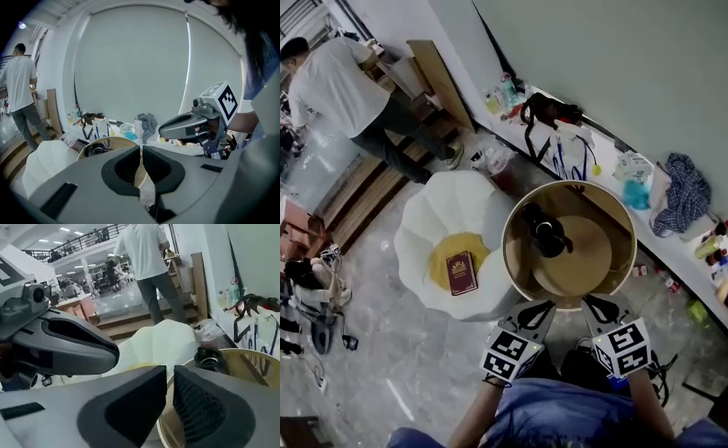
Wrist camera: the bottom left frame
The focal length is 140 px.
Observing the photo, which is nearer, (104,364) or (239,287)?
(104,364)

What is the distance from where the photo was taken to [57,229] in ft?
17.613

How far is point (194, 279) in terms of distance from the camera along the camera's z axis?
208.3cm

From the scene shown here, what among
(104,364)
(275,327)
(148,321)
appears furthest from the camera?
(148,321)

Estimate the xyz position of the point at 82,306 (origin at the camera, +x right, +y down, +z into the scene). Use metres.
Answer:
(-1.063, -0.510, 2.526)

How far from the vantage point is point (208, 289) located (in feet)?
4.878

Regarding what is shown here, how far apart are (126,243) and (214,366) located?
4.947ft

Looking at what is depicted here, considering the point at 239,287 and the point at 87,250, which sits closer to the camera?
the point at 239,287

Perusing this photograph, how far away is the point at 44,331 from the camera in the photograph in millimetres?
140

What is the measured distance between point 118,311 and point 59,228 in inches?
250.35

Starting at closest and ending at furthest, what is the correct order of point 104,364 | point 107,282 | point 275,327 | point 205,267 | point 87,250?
point 104,364, point 275,327, point 205,267, point 107,282, point 87,250

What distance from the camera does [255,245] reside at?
2.030 feet

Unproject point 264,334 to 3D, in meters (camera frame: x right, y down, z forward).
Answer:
(0.724, 0.035, 0.629)

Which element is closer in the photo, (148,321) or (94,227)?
(148,321)

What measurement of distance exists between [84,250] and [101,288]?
294.9 centimetres

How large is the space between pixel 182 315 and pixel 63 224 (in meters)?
7.539

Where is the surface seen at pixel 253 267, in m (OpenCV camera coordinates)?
(0.878, -0.501, 0.765)

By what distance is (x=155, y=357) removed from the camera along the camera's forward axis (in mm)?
1247

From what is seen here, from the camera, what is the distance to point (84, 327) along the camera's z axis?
17.2 cm

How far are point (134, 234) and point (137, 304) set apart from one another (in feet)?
5.611

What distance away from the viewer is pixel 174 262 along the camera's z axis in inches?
98.26

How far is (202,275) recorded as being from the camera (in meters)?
1.533

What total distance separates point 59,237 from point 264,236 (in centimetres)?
843.9
